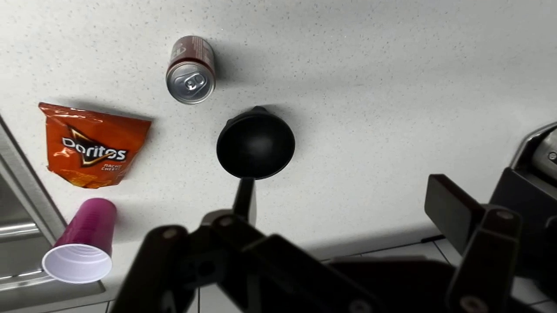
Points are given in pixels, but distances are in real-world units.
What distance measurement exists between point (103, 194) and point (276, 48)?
1.282 feet

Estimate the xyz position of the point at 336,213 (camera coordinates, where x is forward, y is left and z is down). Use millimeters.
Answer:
(706, -122, 126)

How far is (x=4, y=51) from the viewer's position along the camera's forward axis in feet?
1.350

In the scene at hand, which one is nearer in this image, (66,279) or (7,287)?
(66,279)

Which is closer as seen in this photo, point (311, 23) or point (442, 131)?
point (311, 23)

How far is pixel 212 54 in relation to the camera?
1.395 ft

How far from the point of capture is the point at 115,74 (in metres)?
0.446

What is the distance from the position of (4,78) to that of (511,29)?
29.51 inches

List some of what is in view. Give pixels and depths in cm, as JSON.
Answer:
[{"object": "can", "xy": [191, 71], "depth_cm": 35.6}]

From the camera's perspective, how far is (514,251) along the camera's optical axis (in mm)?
93

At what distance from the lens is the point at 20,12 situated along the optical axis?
15.32 inches

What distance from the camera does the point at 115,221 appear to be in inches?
23.64

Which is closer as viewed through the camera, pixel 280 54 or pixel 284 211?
pixel 280 54

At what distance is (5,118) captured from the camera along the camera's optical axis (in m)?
0.460

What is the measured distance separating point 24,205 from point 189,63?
433mm

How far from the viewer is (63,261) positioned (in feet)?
1.676

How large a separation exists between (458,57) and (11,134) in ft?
2.316

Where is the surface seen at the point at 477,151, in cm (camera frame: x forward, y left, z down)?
(66.4, -40.9, -1.2)
